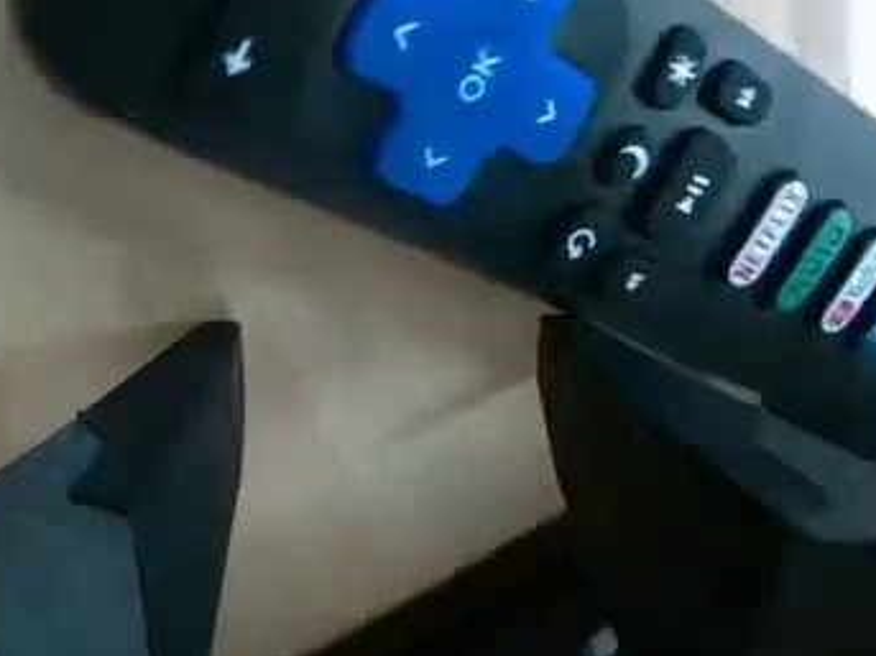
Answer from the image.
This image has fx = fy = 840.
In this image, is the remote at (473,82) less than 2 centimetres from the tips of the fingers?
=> no
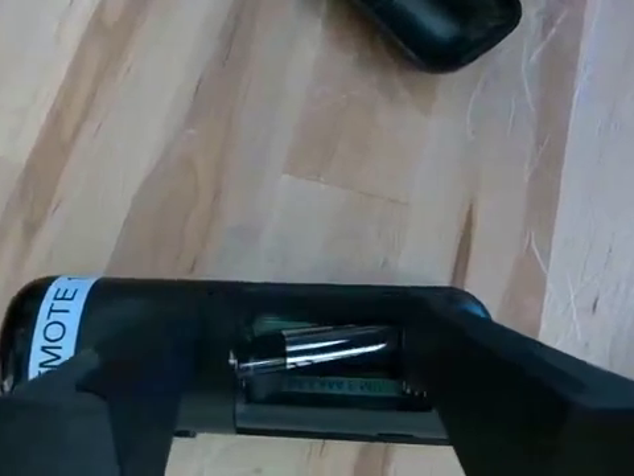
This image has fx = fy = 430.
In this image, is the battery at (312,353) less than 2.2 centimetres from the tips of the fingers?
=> yes
